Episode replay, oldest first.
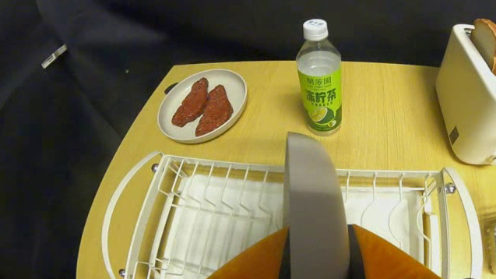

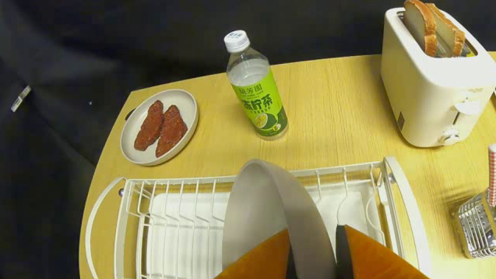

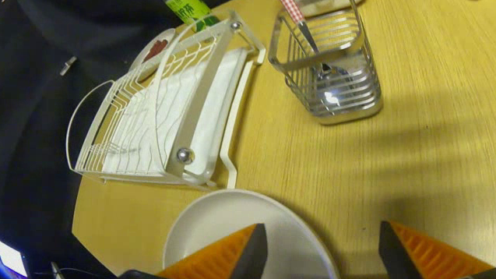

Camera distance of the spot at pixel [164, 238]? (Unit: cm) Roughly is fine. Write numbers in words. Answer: thirty-one centimetres
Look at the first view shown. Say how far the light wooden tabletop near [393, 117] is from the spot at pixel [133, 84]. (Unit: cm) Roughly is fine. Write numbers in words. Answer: eighty-two centimetres
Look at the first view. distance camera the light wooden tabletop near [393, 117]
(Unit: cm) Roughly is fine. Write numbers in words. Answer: thirty-nine centimetres
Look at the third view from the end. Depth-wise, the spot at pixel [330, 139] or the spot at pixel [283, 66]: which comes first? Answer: the spot at pixel [330, 139]
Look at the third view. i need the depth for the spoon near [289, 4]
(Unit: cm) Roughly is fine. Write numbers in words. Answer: twenty-one centimetres
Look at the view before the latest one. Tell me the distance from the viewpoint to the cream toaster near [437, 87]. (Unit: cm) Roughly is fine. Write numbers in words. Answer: twenty-two centimetres
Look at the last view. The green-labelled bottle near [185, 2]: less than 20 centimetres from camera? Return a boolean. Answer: false
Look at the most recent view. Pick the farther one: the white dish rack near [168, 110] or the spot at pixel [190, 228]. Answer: the white dish rack near [168, 110]
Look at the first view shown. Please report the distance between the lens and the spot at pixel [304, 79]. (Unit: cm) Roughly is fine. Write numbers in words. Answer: thirty-two centimetres
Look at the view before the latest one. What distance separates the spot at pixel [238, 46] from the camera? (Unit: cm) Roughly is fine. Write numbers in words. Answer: thirty centimetres
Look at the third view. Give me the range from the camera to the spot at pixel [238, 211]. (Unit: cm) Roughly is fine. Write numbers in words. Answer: twenty-four centimetres
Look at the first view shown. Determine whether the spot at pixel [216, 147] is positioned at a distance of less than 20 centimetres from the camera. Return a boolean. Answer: false
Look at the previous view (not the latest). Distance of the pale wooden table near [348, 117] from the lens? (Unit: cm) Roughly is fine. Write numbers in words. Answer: forty-two centimetres
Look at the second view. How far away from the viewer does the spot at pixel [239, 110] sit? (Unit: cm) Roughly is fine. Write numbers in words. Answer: fifty-one centimetres
